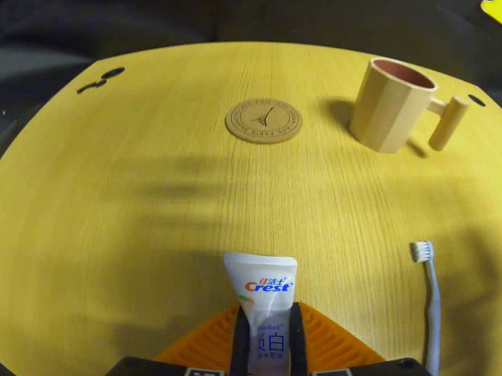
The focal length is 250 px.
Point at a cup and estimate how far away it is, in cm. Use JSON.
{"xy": [397, 91], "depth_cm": 19.8}
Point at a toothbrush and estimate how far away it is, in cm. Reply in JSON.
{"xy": [421, 249], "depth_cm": 20.0}
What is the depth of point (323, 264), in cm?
19.5
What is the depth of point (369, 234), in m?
0.213
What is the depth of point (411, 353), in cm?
14.7
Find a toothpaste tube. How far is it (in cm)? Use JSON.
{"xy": [260, 274], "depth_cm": 12.1}
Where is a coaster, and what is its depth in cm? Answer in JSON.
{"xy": [264, 120], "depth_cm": 29.0}
